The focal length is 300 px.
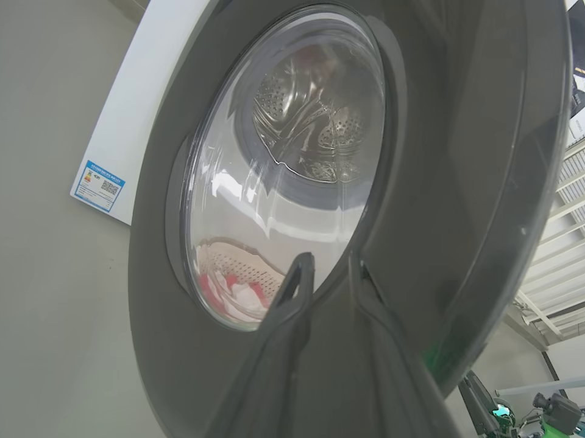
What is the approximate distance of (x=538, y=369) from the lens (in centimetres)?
169.6

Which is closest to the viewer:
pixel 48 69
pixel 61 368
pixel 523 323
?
pixel 61 368

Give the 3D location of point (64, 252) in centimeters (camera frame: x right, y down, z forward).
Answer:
(-46.1, 6.8, 64.9)

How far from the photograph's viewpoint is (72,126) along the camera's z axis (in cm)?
83.1

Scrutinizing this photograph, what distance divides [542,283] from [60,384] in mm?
2489

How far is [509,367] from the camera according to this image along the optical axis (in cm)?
149.1

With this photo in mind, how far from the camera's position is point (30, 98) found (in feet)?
2.637

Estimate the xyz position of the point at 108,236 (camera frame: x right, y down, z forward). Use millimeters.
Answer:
(-415, 42, 724)

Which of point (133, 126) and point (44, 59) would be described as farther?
point (44, 59)

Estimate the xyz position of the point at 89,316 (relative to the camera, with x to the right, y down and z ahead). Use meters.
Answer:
(-0.387, 0.189, 0.604)

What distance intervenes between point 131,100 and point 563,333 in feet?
9.386

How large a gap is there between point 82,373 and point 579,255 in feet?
8.185

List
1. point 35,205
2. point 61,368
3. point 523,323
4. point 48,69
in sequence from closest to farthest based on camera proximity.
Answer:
1. point 61,368
2. point 35,205
3. point 48,69
4. point 523,323

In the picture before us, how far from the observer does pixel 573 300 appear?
5.937 ft

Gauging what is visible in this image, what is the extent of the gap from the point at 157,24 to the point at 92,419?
0.639 metres

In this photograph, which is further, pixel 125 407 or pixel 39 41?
pixel 39 41

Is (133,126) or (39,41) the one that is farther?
(39,41)

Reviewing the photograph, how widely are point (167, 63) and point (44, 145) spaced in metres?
0.475

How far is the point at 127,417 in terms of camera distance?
538 millimetres

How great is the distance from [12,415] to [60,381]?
72 millimetres

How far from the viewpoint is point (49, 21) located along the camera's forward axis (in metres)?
0.968

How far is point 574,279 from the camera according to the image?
1738 mm

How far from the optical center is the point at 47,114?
2.644 ft
